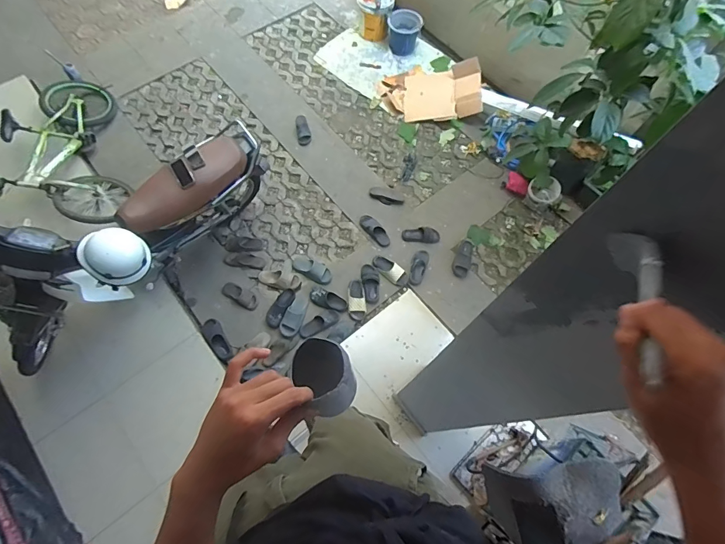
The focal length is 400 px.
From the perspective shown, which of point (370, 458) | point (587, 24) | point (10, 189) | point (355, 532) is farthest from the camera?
point (10, 189)

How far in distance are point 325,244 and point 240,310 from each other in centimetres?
67.6

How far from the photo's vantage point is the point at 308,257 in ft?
8.421

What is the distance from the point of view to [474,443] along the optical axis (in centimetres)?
209.8

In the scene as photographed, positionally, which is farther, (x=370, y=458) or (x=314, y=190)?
(x=314, y=190)

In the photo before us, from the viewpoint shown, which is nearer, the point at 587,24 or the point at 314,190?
the point at 587,24

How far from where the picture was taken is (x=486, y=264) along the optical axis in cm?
253.4

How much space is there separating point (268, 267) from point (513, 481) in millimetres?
1734

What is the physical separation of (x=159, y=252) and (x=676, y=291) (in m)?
2.232

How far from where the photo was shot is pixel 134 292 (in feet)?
7.209

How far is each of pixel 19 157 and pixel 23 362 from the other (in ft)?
3.842

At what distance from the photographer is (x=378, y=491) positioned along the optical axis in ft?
1.761

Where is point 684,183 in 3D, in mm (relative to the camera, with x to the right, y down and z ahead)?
(282, -78, 350)

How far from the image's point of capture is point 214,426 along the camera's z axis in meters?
0.403

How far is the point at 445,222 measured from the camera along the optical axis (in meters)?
2.665

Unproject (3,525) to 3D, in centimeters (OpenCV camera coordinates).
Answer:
(-147.5, 104.2, 164.1)

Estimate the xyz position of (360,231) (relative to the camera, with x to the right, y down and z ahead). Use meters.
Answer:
(-0.014, -0.264, 2.634)

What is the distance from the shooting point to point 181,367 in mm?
2182

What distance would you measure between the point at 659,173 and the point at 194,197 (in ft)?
6.450

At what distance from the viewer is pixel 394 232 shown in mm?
2623

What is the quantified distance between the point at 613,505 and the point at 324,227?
2033 mm

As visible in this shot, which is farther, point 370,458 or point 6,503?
point 6,503

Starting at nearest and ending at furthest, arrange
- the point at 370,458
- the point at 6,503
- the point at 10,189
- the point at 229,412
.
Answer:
the point at 229,412 → the point at 370,458 → the point at 6,503 → the point at 10,189
